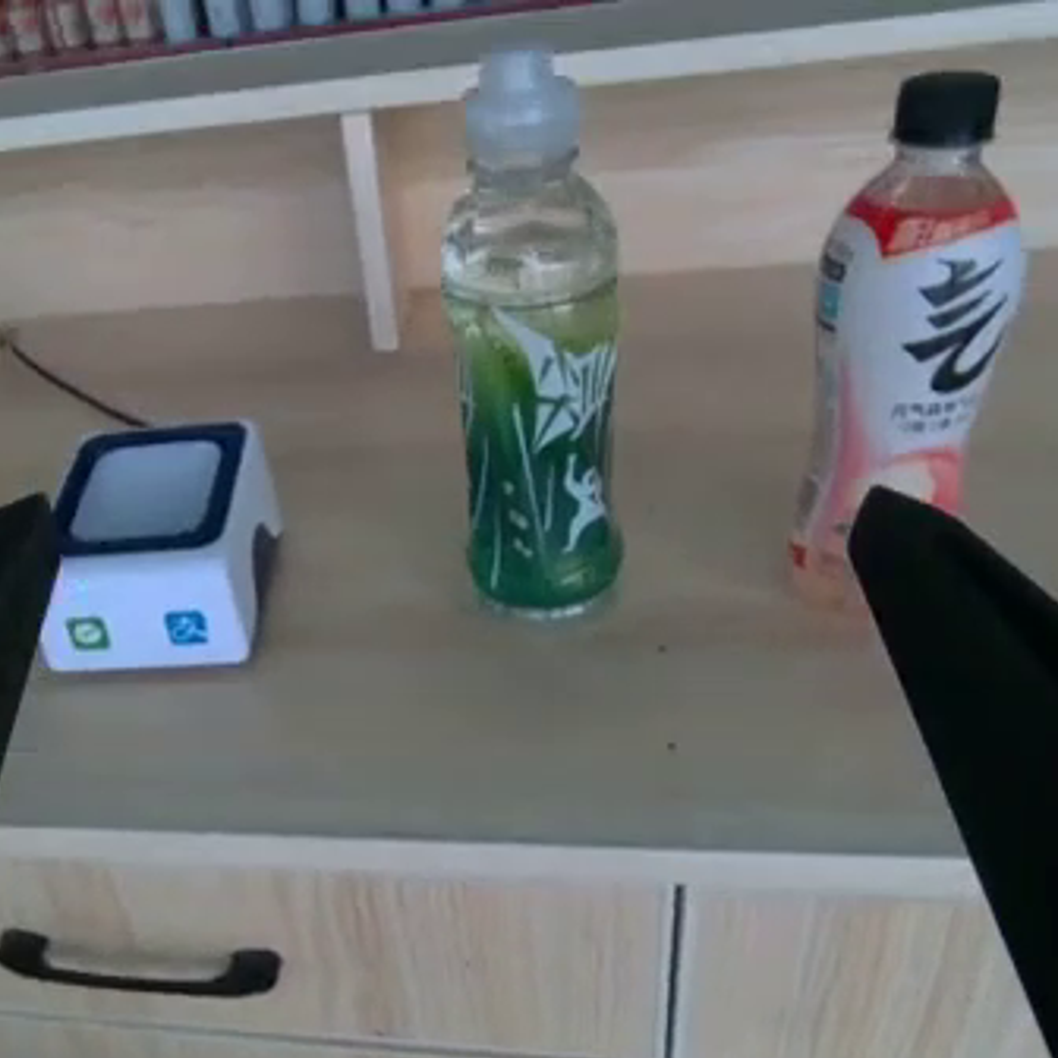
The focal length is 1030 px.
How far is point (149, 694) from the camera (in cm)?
44.0
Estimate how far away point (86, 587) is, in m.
0.422
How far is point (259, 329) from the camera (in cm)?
73.3
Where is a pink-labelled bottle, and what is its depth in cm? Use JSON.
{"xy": [927, 262], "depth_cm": 33.8}
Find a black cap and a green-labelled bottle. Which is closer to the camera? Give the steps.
Black cap: at (946, 108), depth ≈ 32.2 cm
Green-labelled bottle: at (533, 310), depth ≈ 36.3 cm
Comparison: 32.2 < 36.3
Answer: black cap
